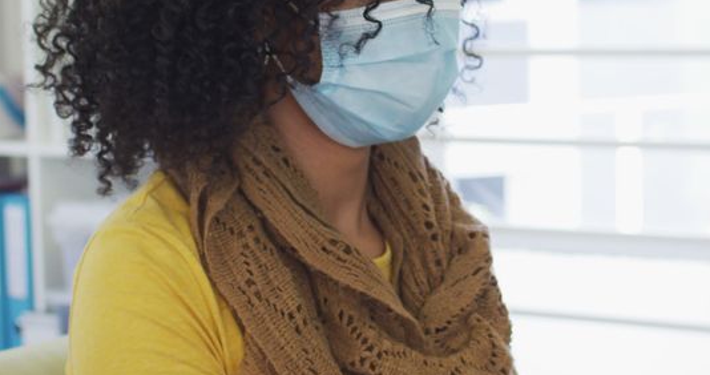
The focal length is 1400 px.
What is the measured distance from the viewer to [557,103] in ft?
7.39

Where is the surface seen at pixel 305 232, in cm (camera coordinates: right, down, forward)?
(-4, 4, 125)

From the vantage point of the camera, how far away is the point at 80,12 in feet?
4.35

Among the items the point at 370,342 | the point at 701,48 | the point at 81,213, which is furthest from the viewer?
the point at 81,213

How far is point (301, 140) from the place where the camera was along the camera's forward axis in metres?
1.35

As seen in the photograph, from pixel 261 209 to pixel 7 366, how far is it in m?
0.28

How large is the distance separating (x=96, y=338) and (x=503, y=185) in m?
1.29

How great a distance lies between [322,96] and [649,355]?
1151mm

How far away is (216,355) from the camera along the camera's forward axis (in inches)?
46.8

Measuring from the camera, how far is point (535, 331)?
2.37m

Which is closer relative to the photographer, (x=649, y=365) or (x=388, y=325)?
(x=388, y=325)

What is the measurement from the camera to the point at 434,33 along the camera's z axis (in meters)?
1.30

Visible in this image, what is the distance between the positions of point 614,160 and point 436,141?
11.9 inches

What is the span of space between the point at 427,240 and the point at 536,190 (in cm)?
92

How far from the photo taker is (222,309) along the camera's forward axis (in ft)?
3.94

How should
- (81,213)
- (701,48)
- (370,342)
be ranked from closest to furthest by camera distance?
(370,342)
(701,48)
(81,213)

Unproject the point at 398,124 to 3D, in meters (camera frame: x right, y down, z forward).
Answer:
(0.04, -0.06, 1.31)

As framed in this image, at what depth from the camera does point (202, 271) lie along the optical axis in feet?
3.94

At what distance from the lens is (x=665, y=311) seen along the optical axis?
2.21 meters

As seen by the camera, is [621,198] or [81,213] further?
[81,213]

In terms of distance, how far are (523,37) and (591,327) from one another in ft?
1.61

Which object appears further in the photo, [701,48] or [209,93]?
[701,48]

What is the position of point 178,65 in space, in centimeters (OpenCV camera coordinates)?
(-16, -11, 126)
